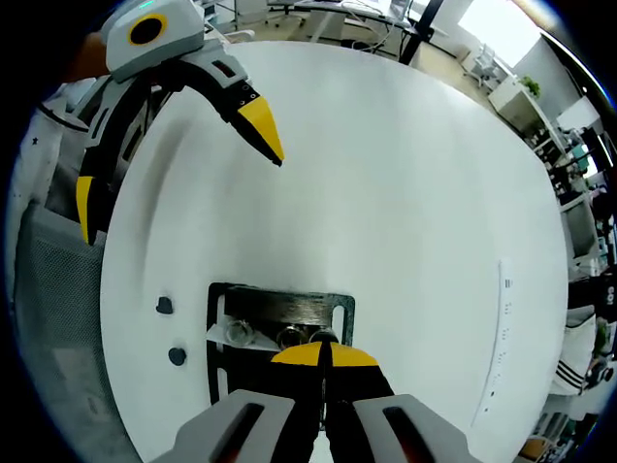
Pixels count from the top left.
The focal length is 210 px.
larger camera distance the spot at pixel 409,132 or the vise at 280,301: spot at pixel 409,132
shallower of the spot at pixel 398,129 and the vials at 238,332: vials at 238,332
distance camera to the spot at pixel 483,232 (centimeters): 22
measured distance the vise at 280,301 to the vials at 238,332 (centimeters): 4
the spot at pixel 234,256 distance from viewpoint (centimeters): 18
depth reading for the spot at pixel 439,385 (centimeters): 16
